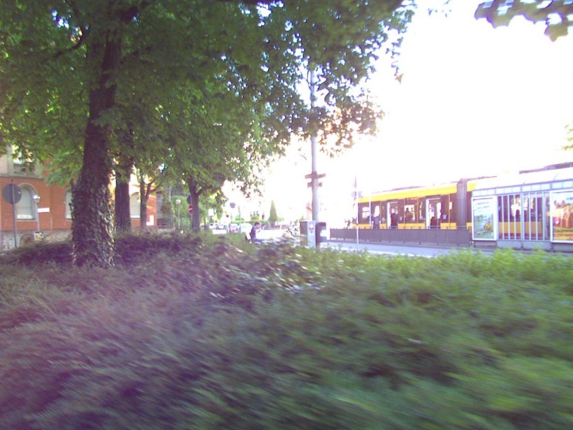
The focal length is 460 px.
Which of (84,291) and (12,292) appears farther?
(84,291)

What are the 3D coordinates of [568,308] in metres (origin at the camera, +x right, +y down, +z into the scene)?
(2.23, 0.73, 3.87)

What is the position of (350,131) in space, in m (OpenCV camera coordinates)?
(1.44, -1.87, 10.81)

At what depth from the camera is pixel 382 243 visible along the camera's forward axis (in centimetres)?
2912

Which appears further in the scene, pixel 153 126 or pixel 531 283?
pixel 153 126

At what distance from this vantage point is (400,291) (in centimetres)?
427

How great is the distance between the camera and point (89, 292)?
5.97 meters

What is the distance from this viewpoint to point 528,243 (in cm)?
1898

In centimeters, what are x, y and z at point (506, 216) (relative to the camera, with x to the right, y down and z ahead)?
(904, 8, 2001)

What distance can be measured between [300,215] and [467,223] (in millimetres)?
54693

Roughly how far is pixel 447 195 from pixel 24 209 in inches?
1160

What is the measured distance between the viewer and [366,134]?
413 inches

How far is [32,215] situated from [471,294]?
1431 inches

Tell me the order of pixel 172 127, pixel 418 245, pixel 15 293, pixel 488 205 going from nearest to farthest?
1. pixel 15 293
2. pixel 172 127
3. pixel 488 205
4. pixel 418 245

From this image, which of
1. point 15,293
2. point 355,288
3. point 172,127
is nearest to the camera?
point 355,288

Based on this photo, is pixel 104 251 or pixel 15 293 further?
pixel 104 251

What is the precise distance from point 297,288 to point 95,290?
247 centimetres

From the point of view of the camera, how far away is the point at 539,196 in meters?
18.5

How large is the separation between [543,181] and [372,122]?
11.2 m

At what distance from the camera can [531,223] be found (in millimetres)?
18763

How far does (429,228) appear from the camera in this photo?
28.1 metres

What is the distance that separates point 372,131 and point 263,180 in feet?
63.3

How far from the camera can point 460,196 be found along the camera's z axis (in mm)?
25513
